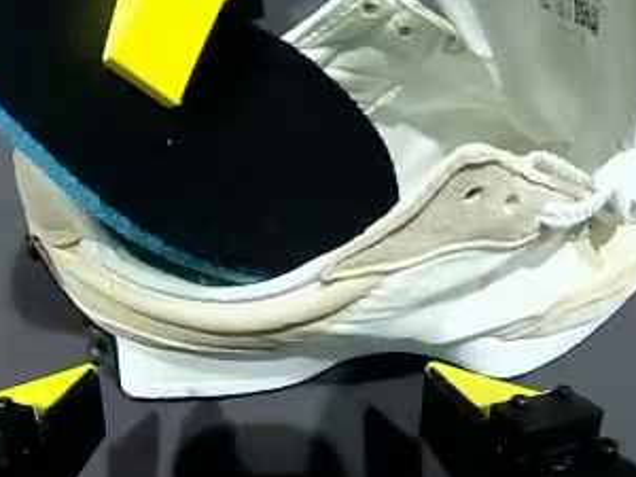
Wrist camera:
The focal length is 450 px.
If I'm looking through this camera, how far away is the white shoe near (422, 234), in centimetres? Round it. 10 cm
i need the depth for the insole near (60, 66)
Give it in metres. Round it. 0.07 m
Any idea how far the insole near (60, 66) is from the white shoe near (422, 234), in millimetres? 87 mm
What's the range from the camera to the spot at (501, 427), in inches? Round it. 3 in
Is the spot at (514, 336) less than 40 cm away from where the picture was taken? Yes
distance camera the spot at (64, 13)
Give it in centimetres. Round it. 7 cm
